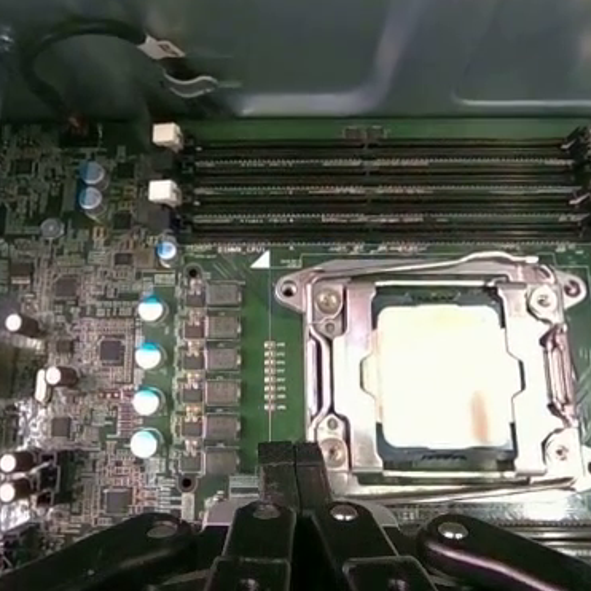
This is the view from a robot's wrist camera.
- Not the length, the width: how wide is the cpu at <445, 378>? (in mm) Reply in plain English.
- The true width of the cpu at <445, 378> is 49 mm.
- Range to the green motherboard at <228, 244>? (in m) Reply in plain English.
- The distance from the camera to the green motherboard at <228, 244> is 0.216 m.
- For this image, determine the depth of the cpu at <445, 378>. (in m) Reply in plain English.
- The cpu at <445, 378> has a depth from the camera of 0.194 m.
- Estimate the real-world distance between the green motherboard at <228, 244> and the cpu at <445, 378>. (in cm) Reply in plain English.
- The distance from the green motherboard at <228, 244> to the cpu at <445, 378> is 8.2 cm.
